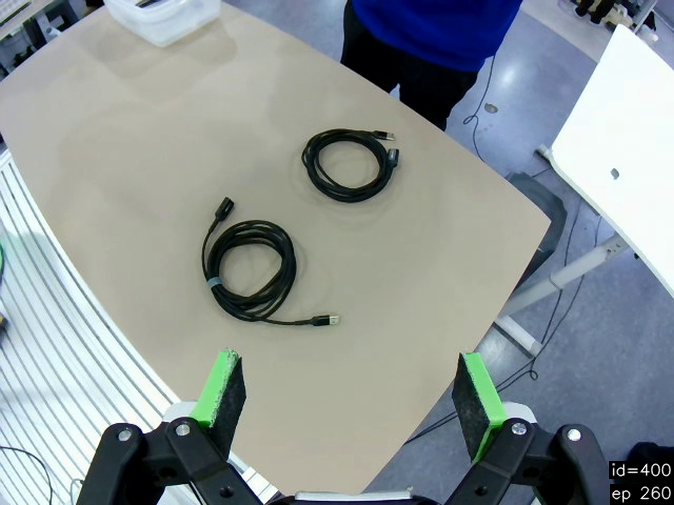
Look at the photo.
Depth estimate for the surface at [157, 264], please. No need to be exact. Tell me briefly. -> Approximately 508 millimeters.
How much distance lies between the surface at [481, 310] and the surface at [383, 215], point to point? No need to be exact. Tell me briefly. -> Around 203 millimeters.
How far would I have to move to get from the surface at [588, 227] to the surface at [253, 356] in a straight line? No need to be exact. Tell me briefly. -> Roughly 1868 millimeters.
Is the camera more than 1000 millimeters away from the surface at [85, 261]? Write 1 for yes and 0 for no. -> 0
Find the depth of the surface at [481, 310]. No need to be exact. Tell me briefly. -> The surface at [481, 310] sits about 529 millimeters away.
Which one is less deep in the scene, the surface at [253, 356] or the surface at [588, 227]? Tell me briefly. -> The surface at [253, 356], by the look of it.
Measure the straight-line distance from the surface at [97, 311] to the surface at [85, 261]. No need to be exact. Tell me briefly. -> approx 147 millimeters
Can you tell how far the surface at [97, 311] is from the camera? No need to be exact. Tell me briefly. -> The depth is 599 millimeters.
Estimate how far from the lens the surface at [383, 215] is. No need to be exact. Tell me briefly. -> I'd say 568 millimeters.
